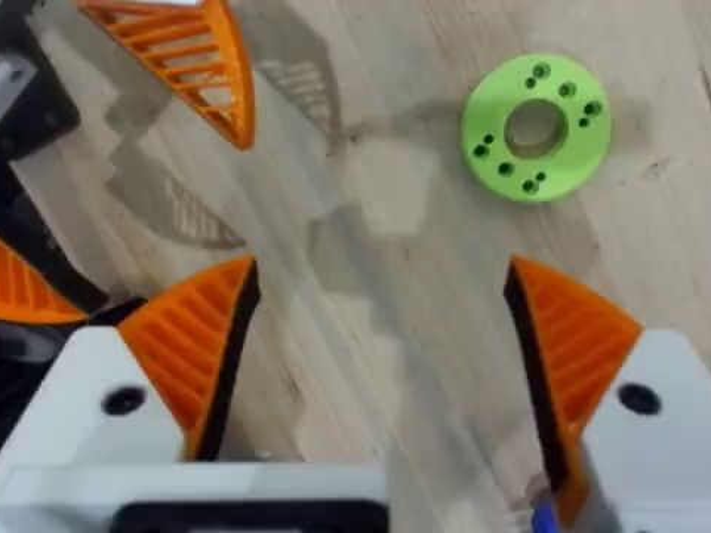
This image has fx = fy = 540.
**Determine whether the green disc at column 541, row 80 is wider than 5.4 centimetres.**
yes

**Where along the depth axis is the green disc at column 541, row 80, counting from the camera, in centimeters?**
32.2 centimetres

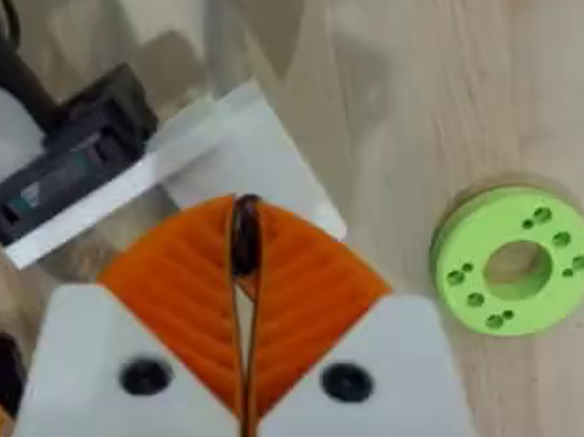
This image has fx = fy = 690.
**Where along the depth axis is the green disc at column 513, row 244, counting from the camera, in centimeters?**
40.0 centimetres

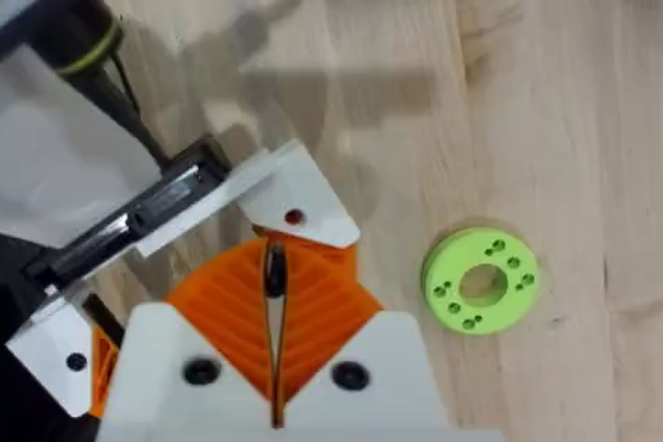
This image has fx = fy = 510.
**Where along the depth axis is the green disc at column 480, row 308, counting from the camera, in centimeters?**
41.2 centimetres

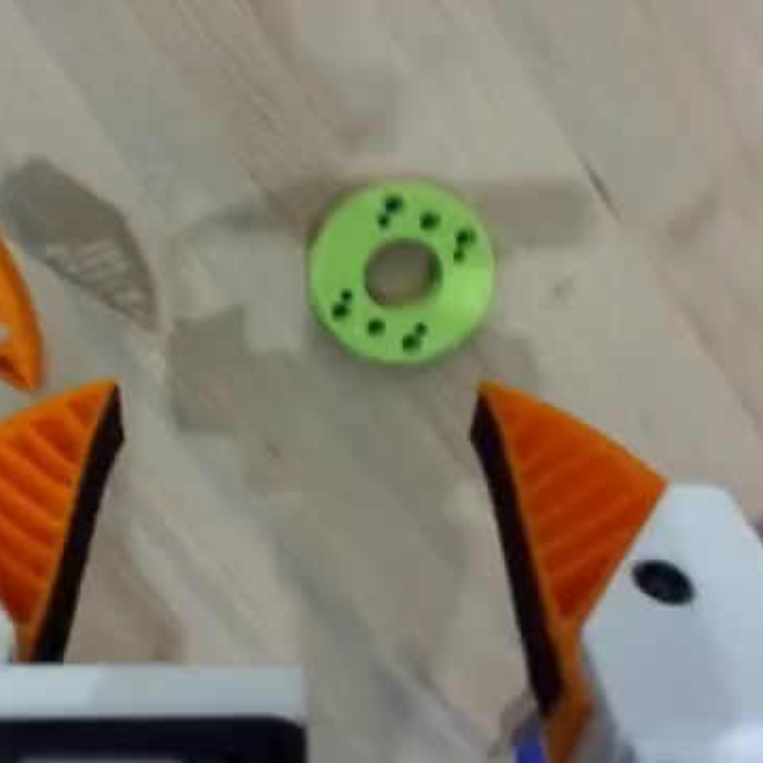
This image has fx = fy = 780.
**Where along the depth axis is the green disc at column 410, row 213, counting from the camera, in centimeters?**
36.6 centimetres

